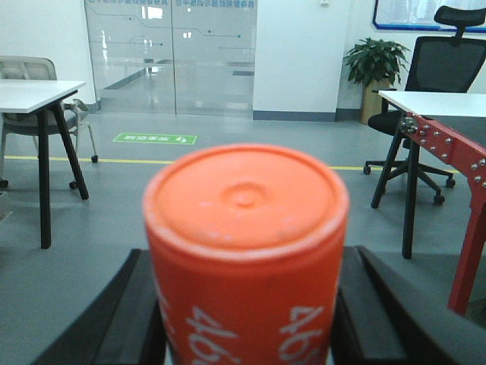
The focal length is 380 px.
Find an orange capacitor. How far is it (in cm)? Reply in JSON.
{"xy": [244, 252], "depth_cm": 6.9}
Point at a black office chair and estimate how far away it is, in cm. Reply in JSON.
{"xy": [440, 68], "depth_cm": 275.1}
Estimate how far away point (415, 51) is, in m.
2.887
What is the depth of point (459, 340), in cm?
6.5
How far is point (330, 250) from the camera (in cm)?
7.3
